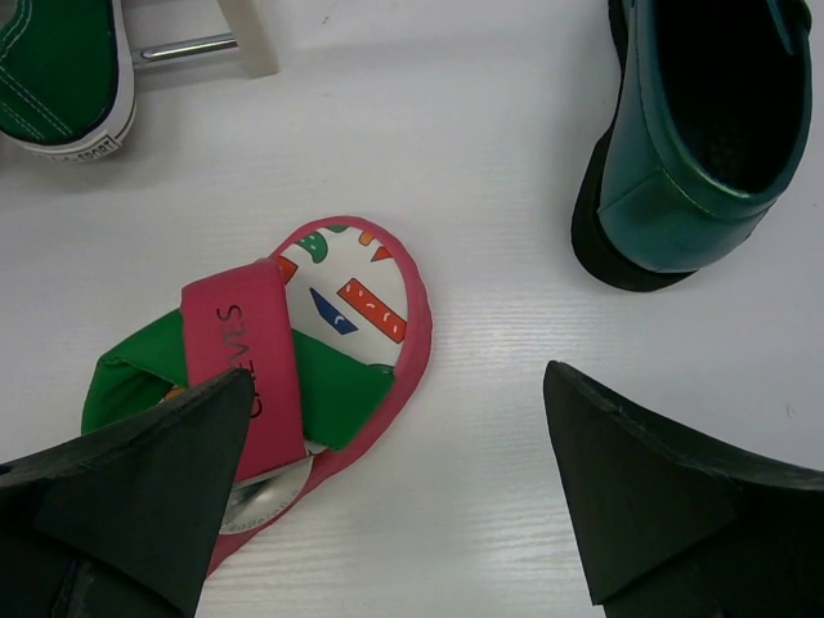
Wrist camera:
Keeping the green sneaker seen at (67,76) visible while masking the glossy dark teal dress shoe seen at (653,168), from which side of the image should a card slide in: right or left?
right
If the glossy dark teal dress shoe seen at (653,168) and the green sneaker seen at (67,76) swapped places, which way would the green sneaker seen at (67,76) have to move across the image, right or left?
right
